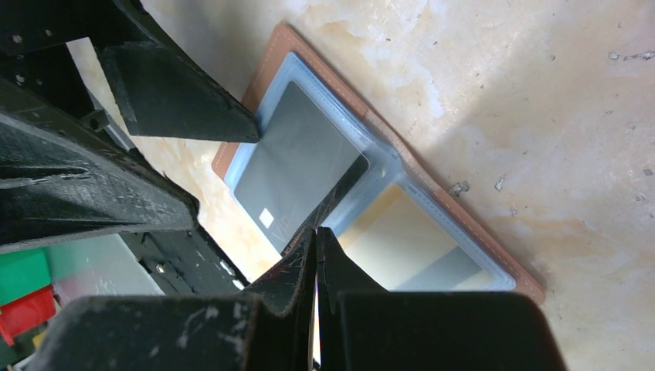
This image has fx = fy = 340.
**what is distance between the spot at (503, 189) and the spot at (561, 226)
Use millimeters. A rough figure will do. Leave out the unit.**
23

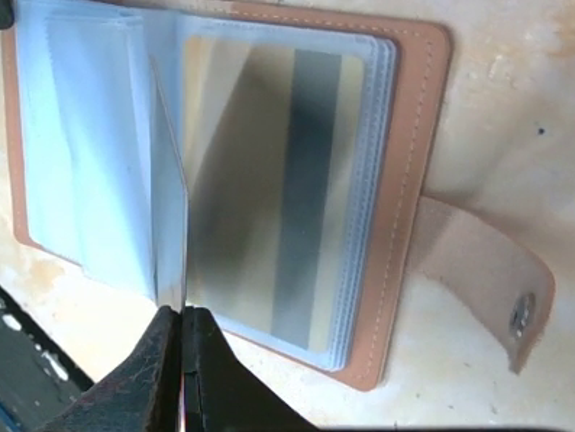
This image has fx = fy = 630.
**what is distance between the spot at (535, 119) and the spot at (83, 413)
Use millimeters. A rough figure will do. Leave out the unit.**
117

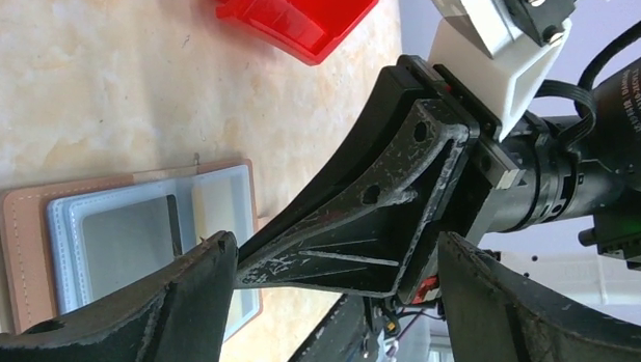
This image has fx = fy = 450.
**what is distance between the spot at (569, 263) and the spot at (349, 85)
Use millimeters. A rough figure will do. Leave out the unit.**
311

